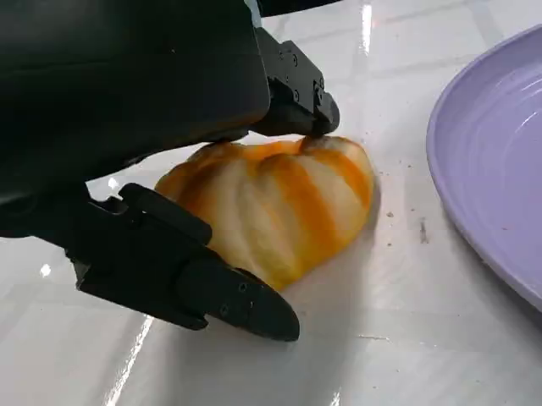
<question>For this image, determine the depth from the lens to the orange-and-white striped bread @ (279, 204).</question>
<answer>~13.2 centimetres</answer>
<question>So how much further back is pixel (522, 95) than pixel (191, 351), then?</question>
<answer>~2.8 centimetres</answer>
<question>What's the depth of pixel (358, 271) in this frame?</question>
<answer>~14.2 centimetres</answer>
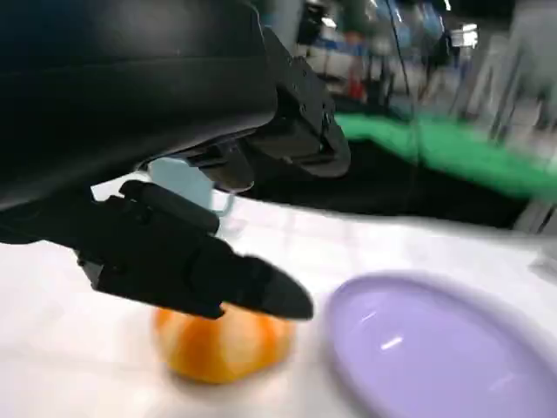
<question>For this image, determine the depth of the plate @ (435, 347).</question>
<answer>~29.3 centimetres</answer>
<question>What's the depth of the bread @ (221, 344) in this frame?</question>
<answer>~23.2 centimetres</answer>
